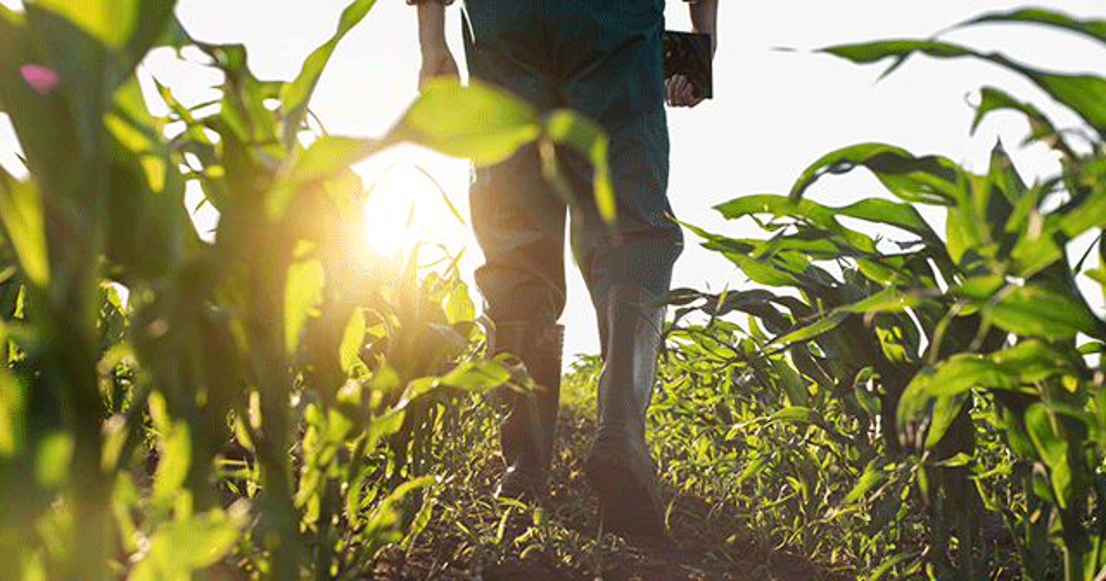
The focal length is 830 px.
Question: So how far away from us is the spot at pixel (x=405, y=350) in this picture?
[a] 879 millimetres [b] 3057 millimetres [c] 1332 millimetres [d] 2018 millimetres
Answer: a

Question: So how far away from us is the rubber boot near (x=626, y=414) in this picture?
[a] 1333 millimetres [b] 2080 millimetres [c] 3244 millimetres
Answer: a

Question: So how far away from us is the spot at pixel (x=546, y=56) in this picture?
[a] 2822 millimetres [b] 884 millimetres [c] 1579 millimetres [d] 5042 millimetres
Answer: c

Question: So how far away from us is the spot at pixel (x=21, y=478) in this picture?
[a] 237 millimetres [b] 352 millimetres [c] 521 millimetres
Answer: c

Question: So how far away from us is the spot at pixel (x=1070, y=453) in this picture?
[a] 672 millimetres [b] 412 millimetres
Answer: a

Question: Estimate, in the real 3D scene, the distance from the rubber boot near (x=626, y=414) to the spot at pixel (x=1070, y=453).
[a] 406 millimetres [b] 226 millimetres [c] 730 millimetres
Answer: c

